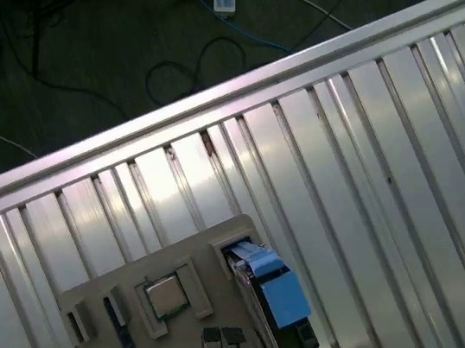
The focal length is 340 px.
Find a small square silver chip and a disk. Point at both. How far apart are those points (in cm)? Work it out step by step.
Small square silver chip: pixel (167, 296), depth ≈ 32.7 cm
Disk: pixel (277, 289), depth ≈ 18.8 cm
Gap across the image ≈ 8.3 cm
Depth gap = 32.7 - 18.8 = 13.9 cm
Total distance = sqrt(gap across the image^2 + depth gap^2) = sqrt(8.3^2 + 13.9^2) = 16.2 cm
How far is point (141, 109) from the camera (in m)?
1.20
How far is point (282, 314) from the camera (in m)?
0.19
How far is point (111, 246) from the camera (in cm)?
34.6
